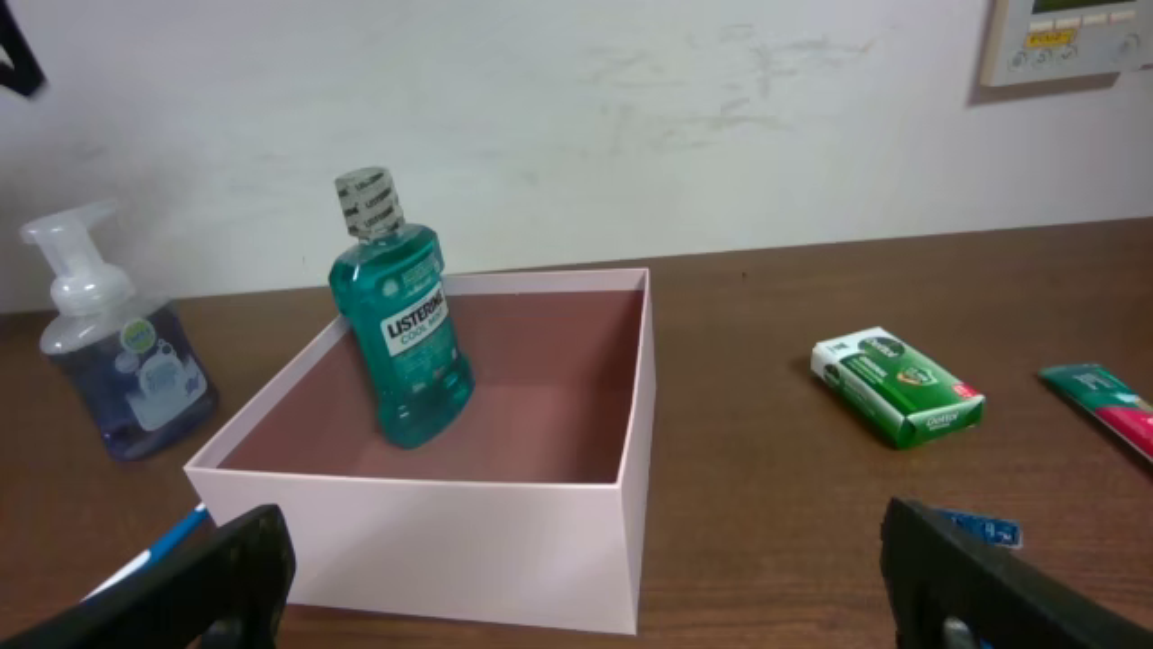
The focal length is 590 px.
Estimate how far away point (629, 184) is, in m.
0.60
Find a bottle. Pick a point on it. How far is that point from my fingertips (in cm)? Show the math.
Where the fingertips would meet: pixel (570, 537), depth ≈ 9.5 cm
Bottle: pixel (114, 341), depth ≈ 39.2 cm
Forward = object depth - fingertip depth = 39.2 - 9.5 = 29.7 cm
Right of the fingertips ≈ -30.9 cm
Down from the fingertips ≈ -2.2 cm
Distance = √(forward² + right² + down²) = √(29.7² + (-30.9)² + (-2.2)²) = 42.9 cm
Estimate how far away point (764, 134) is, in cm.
56.1
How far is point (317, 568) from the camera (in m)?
0.27
